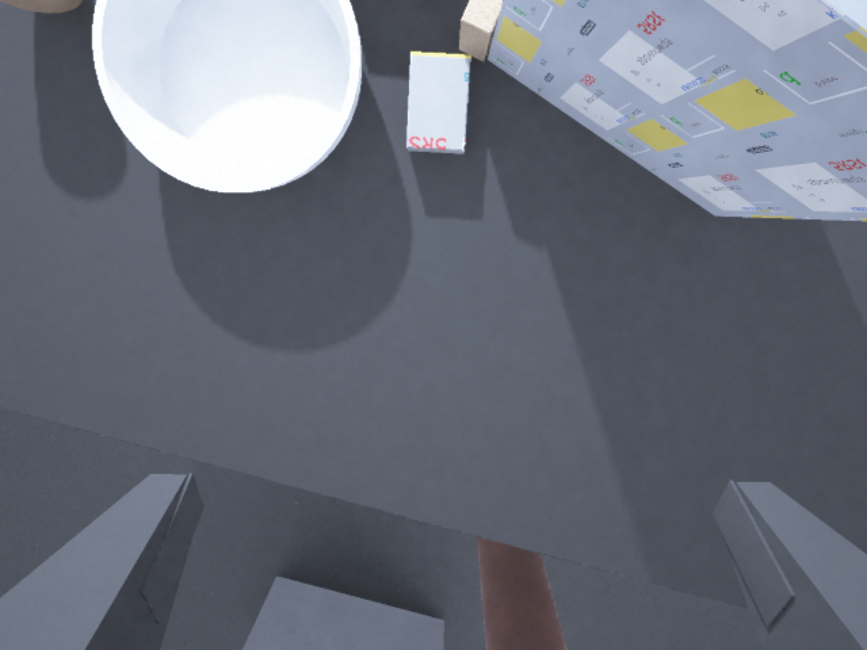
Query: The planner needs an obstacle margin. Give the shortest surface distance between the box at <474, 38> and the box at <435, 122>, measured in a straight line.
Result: approximately 4 mm
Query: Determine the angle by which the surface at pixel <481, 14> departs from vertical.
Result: approximately 90°
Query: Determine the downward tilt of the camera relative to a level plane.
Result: approximately 78°
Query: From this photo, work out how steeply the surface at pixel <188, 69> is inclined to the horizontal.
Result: approximately 0°
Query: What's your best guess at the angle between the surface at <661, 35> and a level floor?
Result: approximately 90°
